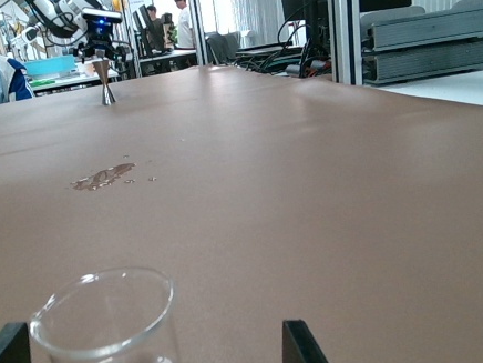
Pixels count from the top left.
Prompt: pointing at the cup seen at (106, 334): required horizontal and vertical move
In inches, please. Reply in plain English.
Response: That's 1.2 inches left and 1.3 inches down.

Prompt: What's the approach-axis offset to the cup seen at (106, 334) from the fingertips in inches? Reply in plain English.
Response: 2.2 inches from the fingertips.

